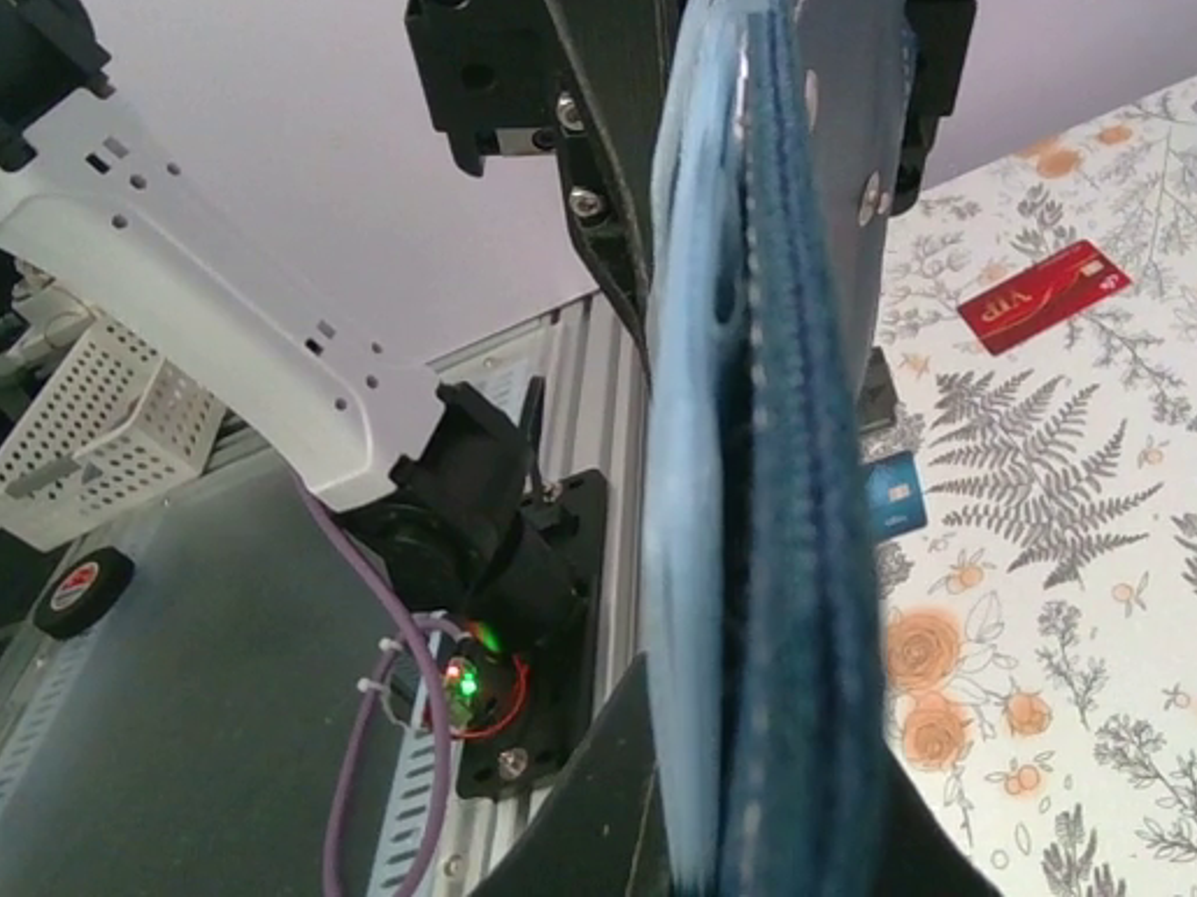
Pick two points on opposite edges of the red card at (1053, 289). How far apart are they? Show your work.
Real size ≈ 8.4 cm
Edge pixels: (975, 331), (1108, 261)
Apparent size = sqrt((1108 - 975)^2 + (331 - 261)^2) = 150 px
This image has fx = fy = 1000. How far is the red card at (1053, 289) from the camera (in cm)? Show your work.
Distance from the camera = focal length * real size / apparent size = 1000 * 8.4 / 150 = 56.0 cm
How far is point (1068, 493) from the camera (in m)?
0.463
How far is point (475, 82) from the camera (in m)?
0.186
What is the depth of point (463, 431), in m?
0.469
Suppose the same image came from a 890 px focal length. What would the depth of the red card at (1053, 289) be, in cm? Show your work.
Distance from the camera = focal length * real size / apparent size = 890 * 8.4 / 150 = 49.8 cm
